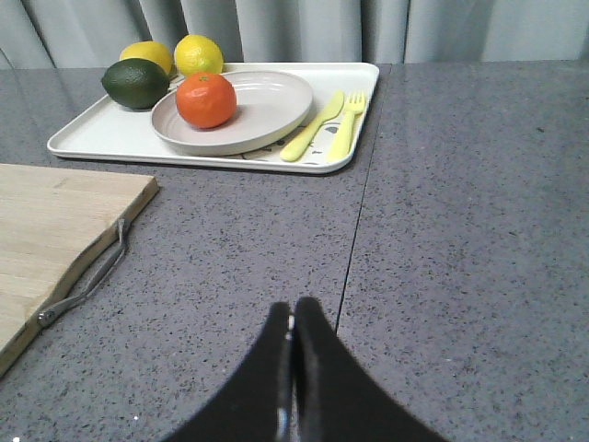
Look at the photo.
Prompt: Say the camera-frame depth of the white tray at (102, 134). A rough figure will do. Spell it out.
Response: Twenty-three inches

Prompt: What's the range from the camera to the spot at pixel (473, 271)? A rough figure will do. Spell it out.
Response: Thirteen inches

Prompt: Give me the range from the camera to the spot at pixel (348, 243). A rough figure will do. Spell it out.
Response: Fifteen inches

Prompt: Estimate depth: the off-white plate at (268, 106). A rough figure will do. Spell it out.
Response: Twenty-three inches

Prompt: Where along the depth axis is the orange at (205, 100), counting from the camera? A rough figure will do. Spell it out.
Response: Twenty-one inches

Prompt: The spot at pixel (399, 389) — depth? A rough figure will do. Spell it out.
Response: Eleven inches

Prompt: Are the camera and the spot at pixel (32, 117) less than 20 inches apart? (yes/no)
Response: No

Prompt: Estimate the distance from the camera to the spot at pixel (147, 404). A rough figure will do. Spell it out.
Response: Eleven inches

